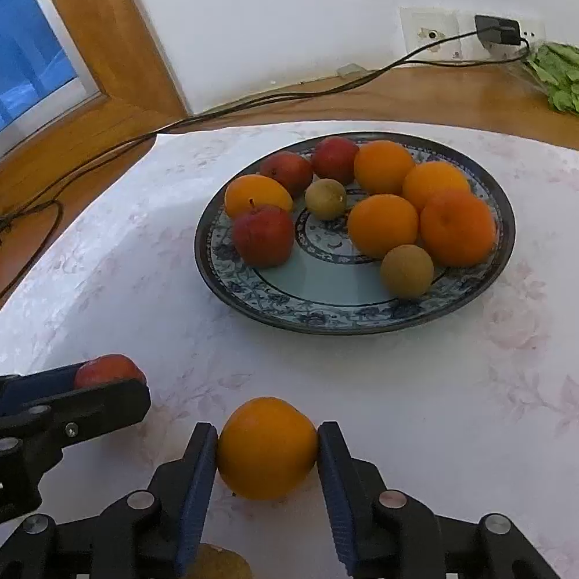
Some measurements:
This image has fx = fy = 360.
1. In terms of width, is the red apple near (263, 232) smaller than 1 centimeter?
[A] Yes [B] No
B
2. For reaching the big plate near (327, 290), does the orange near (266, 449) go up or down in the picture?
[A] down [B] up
B
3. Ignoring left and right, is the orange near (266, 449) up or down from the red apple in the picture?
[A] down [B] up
A
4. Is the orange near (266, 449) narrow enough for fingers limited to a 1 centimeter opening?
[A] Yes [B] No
B
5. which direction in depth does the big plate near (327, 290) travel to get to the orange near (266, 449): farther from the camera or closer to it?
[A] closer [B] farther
A
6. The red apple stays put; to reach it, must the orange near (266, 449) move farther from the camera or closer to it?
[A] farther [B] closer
A
